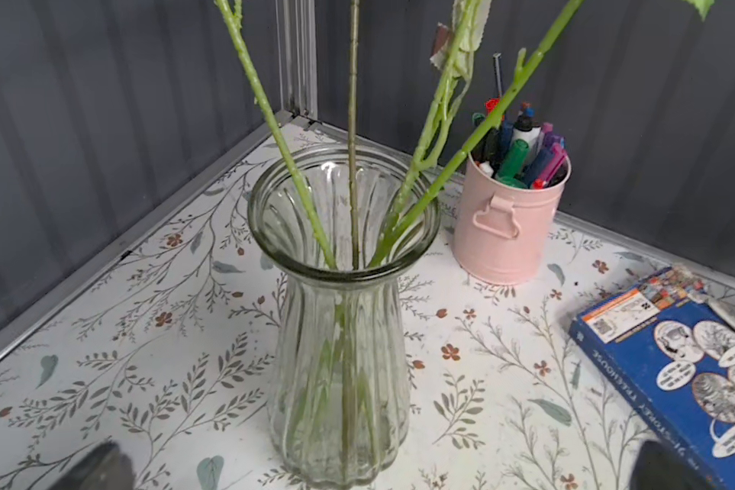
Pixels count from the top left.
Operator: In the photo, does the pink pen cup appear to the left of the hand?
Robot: no
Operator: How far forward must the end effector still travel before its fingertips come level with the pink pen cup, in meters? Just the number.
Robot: 0.329
